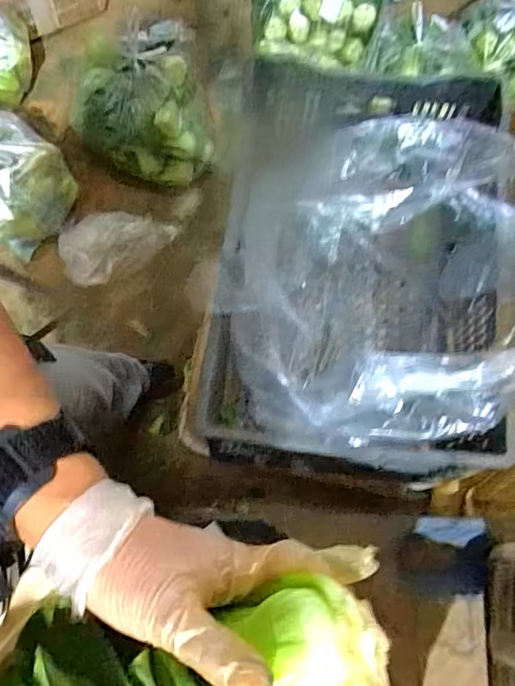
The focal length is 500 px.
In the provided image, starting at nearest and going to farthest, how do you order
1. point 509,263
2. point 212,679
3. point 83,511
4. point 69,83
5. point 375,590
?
point 212,679 < point 83,511 < point 509,263 < point 375,590 < point 69,83

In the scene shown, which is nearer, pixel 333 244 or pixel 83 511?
pixel 83 511

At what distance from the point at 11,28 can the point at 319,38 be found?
0.817 meters

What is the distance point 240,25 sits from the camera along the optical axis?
5.683 feet

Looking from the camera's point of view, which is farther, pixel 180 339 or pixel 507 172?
pixel 180 339

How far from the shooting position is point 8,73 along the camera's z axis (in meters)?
1.392

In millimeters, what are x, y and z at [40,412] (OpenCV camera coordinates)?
(-107, 35, 235)

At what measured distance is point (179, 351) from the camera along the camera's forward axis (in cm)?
124.5

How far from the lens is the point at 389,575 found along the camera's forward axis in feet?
3.469

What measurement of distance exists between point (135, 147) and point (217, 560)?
1283 millimetres

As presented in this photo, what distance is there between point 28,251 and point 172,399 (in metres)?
0.573

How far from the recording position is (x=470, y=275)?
707 millimetres

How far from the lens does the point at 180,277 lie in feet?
4.433

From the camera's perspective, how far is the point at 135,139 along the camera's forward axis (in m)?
1.320

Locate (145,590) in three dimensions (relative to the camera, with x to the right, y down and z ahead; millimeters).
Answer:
(-48, 106, 197)

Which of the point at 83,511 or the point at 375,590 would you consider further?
the point at 375,590

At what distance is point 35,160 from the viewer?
1.292 metres

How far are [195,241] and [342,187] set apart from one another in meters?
0.693

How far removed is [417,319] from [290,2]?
40.37 inches

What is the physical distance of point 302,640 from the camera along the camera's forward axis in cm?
17.9

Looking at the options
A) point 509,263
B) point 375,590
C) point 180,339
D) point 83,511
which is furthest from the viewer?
point 180,339

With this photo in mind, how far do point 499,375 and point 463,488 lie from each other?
73.7 cm

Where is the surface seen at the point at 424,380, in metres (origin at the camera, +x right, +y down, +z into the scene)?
(0.183, 0.045, 0.557)
